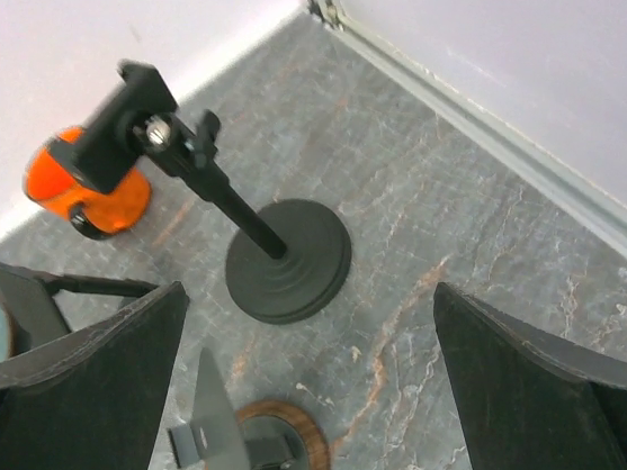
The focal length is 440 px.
> What's nearer the camera in this picture, pixel (128, 399) or pixel (242, 143)? Reply in plain English.
Closer: pixel (128, 399)
> Estimate how far from the lens pixel (161, 396) is. Reply in plain English.
Estimated at 12.7cm.
> Is pixel (142, 364) nearer the camera than pixel (270, 346) is? Answer yes or no.
yes
> Find the distance between pixel (426, 322) and the camera. Reply in plain English.
About 31.6cm from the camera.
